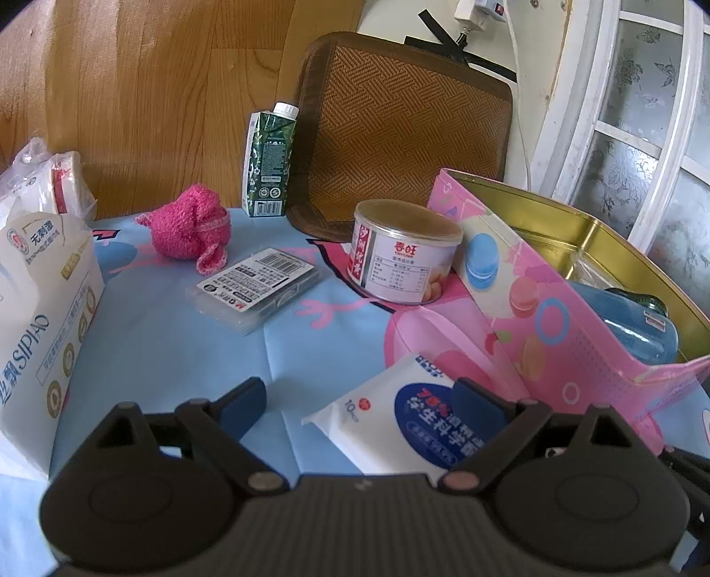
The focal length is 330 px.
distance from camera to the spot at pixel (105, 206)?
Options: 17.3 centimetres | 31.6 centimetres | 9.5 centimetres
31.6 centimetres
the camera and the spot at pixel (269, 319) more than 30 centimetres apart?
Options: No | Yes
No
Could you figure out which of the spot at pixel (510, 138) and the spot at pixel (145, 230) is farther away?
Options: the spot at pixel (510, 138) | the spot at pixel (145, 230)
the spot at pixel (510, 138)
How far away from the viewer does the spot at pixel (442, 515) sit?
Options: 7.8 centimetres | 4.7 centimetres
4.7 centimetres
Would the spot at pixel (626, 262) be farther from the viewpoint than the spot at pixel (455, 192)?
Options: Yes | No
Yes
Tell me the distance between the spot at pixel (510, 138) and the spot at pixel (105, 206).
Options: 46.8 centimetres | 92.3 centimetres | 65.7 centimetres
65.7 centimetres
